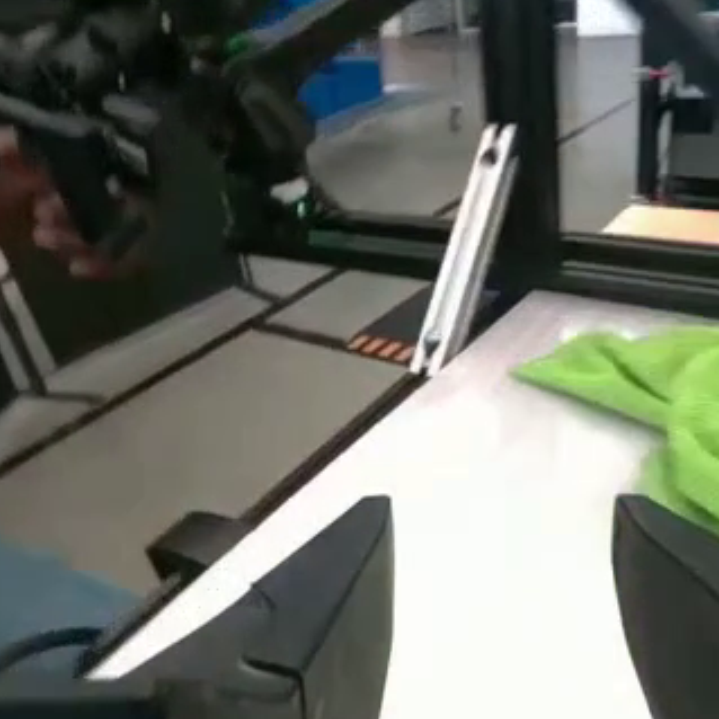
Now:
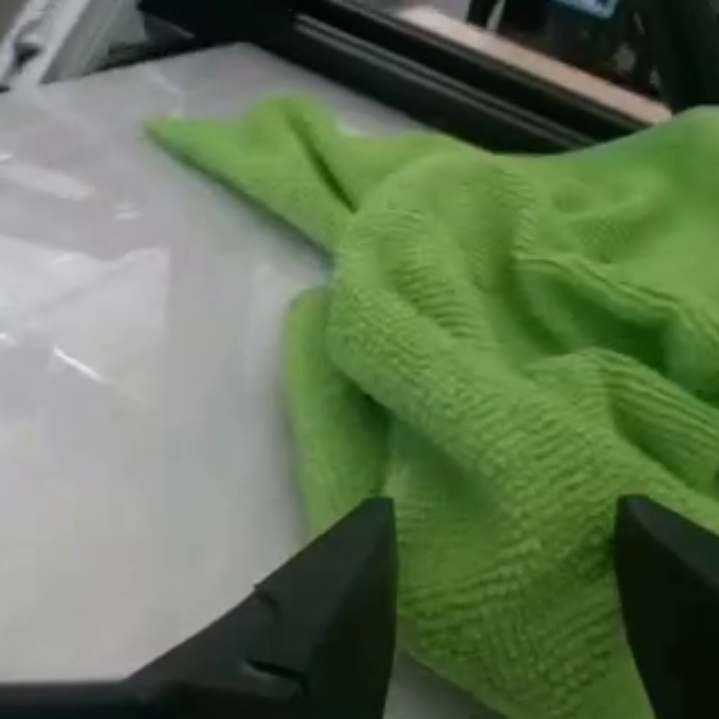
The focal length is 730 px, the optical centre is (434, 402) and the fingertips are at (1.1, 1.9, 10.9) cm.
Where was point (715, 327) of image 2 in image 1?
out of view
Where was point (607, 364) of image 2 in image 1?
out of view
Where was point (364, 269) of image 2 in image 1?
[686, 440]
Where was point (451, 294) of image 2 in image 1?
out of view
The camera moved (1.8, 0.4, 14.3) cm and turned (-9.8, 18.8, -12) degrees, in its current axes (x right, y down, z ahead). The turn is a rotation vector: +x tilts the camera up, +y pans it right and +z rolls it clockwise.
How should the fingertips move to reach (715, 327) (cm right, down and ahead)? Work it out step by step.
Match in image 1: out of view, so can't triangulate
Estimated depth ≈ 14.4 cm
Right of the camera = (x - centre x) × depth / focal length = (715 - 434) × 14.4 / 730 = 5.5 cm
Down from the camera = (y - centre y) × depth / focal length = (327 - 402) × 14.4 / 730 = -1.5 cm
From the fingertips = (right, down, depth) - fingertips = (5.5, -1.5, 14.4) - (1.1, 1.9, 10.9) = (4.4, -3.4, 3.5) cm
Is that point where the fingertips would close? no
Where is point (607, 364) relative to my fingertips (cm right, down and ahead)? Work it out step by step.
Match in image 1: out of view, so can't triangulate
Estimated depth ≈ 13.4 cm
Right of the camera = (x - centre x) × depth / focal length = (607 - 434) × 13.4 / 730 = 3.2 cm
Down from the camera = (y - centre y) × depth / focal length = (364 - 402) × 13.4 / 730 = -0.7 cm
From the fingertips = (right, down, depth) - fingertips = (3.2, -0.7, 13.4) - (1.1, 1.9, 10.9) = (2.1, -2.6, 2.5) cm
Is that point where the fingertips would close? no
